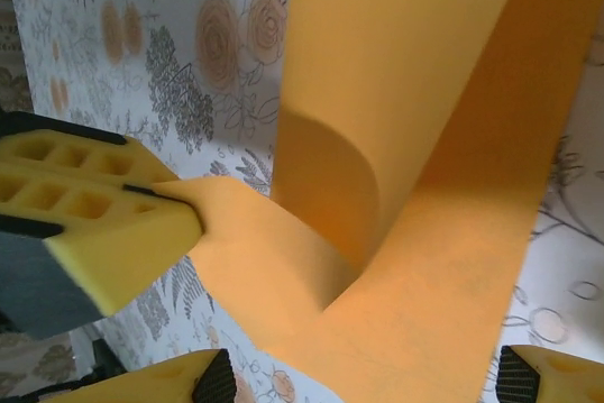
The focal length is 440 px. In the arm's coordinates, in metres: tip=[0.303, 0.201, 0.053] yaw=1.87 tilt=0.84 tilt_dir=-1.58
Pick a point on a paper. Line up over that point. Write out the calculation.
Paper: pixel (448, 268)
Spot straight below the gripper: (473, 306)
Gap right in the picture ≈ -0.009 m
Gap up in the picture ≈ 0.009 m
Picture right, in the arm's axes = (cos(yaw), sin(yaw)) = (cos(1.87), sin(1.87)) = (-0.295, 0.956)
Picture up, in the arm's axes = (-sin(yaw), cos(yaw)) = (-0.956, -0.295)
Move = gap right × picture right + gap up × picture up = -0.009 × (-0.295, 0.956) + 0.009 × (-0.956, -0.295) = (-0.006, -0.011) m
Target = tip + move = (0.303, 0.201) + (-0.006, -0.011) = (0.297, 0.190) m
Length of the move = √((-0.006)² + (-0.011)²) = 0.013 m
Lined up already (within 0.02 m)? 0.013 < 0.02, so yes
